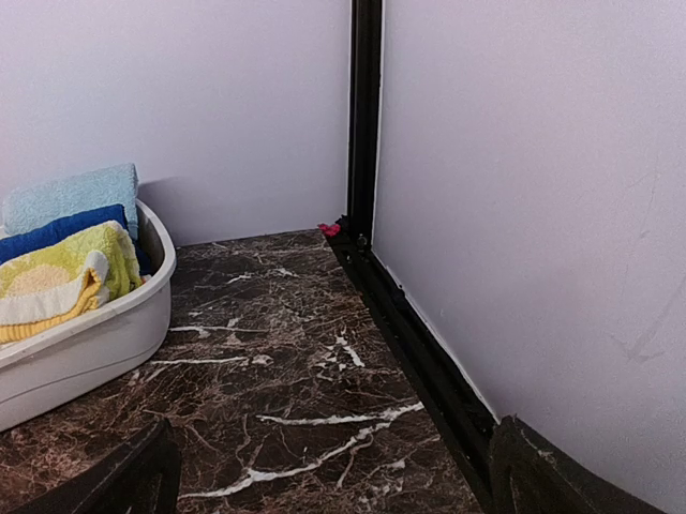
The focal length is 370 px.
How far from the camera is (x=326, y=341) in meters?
0.304

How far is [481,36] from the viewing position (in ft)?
0.782

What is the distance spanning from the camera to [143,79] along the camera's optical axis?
14.14 inches

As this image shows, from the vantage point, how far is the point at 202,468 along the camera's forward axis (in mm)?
197

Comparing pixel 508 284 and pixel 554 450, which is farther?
pixel 508 284

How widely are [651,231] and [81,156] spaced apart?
1.785 ft

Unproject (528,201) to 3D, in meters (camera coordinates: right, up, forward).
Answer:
(0.137, 0.039, 0.230)

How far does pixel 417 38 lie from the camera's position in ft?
1.077

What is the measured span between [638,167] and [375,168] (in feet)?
1.179

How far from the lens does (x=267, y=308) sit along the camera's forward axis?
1.113 ft

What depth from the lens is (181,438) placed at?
8.44 inches

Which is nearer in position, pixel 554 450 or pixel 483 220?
pixel 554 450

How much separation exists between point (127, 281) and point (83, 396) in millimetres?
113

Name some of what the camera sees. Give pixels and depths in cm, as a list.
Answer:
- cream basin (86, 343): 20.5 cm

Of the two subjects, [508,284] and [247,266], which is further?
[247,266]

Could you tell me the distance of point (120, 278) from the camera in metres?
0.217

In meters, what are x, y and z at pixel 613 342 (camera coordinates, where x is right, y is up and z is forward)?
(0.164, -0.049, 0.167)

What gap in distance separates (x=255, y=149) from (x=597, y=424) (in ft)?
1.483
